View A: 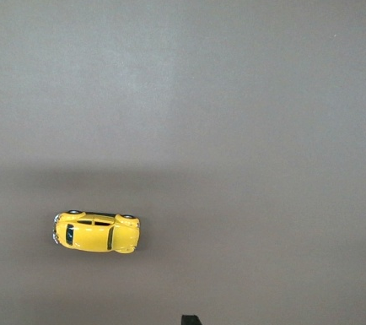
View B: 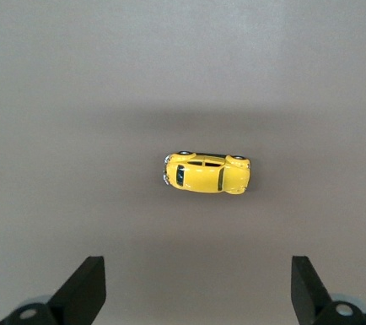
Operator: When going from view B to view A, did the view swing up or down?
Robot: up
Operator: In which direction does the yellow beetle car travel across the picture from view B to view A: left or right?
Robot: left
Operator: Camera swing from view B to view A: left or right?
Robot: right
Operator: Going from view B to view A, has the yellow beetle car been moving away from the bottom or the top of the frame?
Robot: the top
